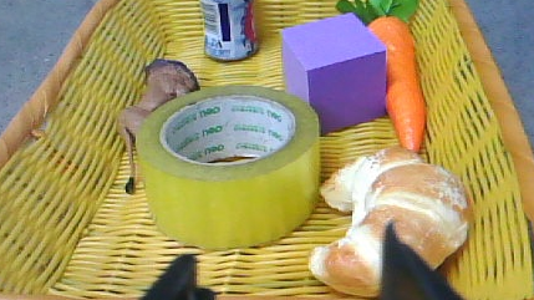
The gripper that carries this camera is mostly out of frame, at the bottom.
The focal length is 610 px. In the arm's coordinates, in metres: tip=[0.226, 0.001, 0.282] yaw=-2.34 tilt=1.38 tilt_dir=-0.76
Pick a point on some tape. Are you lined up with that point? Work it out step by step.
Tape: at (232, 167)
Where the gripper would land if it went straight down: below the picture
Error right in the picture ≈ -0.038 m
Error up in the picture ≈ 0.196 m
Picture right, in the arm's axes = (cos(yaw), sin(yaw)) = (cos(-2.34), sin(-2.34)) = (-0.696, -0.718)
Picture up, in the arm's axes = (-sin(yaw), cos(yaw)) = (0.718, -0.696)
Move = error right * picture right + error up * picture up = -0.038 * (-0.696, -0.718) + 0.196 * (0.718, -0.696) = (0.167, -0.109) m
Target = tip + move = (0.226, 0.001) + (0.167, -0.109) = (0.393, -0.108) m
Length of the move = sqrt(0.167^2 + (-0.109)^2) = 0.199 m
Lined up (within 0.02 m)? 0.199 >= 0.02, so no
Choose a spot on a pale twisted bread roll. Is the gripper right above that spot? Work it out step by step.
Pale twisted bread roll: at (396, 218)
Where the gripper would land if it went straight down: below the picture
Error right in the picture ≈ 0.045 m
Error up in the picture ≈ 0.149 m
Picture right, in the arm's axes = (cos(yaw), sin(yaw)) = (cos(-2.34), sin(-2.34)) = (-0.696, -0.718)
Picture up, in the arm's axes = (-sin(yaw), cos(yaw)) = (0.718, -0.696)
Move = error right * picture right + error up * picture up = 0.045 * (-0.696, -0.718) + 0.149 * (0.718, -0.696) = (0.076, -0.136) m
Target = tip + move = (0.226, 0.001) + (0.076, -0.136) = (0.302, -0.135) m
Length of the move = sqrt(0.076^2 + (-0.136)^2) = 0.156 m
Lined up (within 0.02 m)? 0.156 >= 0.02, so no
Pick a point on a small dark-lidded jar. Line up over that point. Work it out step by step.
Small dark-lidded jar: at (225, 9)
Where the gripper would land if it went straight down: below the picture
Error right in the picture ≈ -0.056 m
Error up in the picture ≈ 0.398 m
Picture right, in the arm's axes = (cos(yaw), sin(yaw)) = (cos(-2.34), sin(-2.34)) = (-0.696, -0.718)
Picture up, in the arm's axes = (-sin(yaw), cos(yaw)) = (0.718, -0.696)
Move = error right * picture right + error up * picture up = -0.056 * (-0.696, -0.718) + 0.398 * (0.718, -0.696) = (0.325, -0.237) m
Target = tip + move = (0.226, 0.001) + (0.325, -0.237) = (0.551, -0.236) m
Length of the move = sqrt(0.325^2 + (-0.237)^2) = 0.402 m
Lined up to begin with (within 0.02 m)? 0.402 >= 0.02, so no
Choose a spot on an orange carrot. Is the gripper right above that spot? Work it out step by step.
Orange carrot: at (397, 75)
Where the gripper would land if it went straight down: below the picture
Error right in the picture ≈ 0.074 m
Error up in the picture ≈ 0.322 m
Picture right, in the arm's axes = (cos(yaw), sin(yaw)) = (cos(-2.34), sin(-2.34)) = (-0.696, -0.718)
Picture up, in the arm's axes = (-sin(yaw), cos(yaw)) = (0.718, -0.696)
Move = error right * picture right + error up * picture up = 0.074 * (-0.696, -0.718) + 0.322 * (0.718, -0.696) = (0.180, -0.277) m
Target = tip + move = (0.226, 0.001) + (0.180, -0.277) = (0.406, -0.276) m
Length of the move = sqrt(0.180^2 + (-0.277)^2) = 0.330 m
Lined up (within 0.02 m)? 0.330 >= 0.02, so no
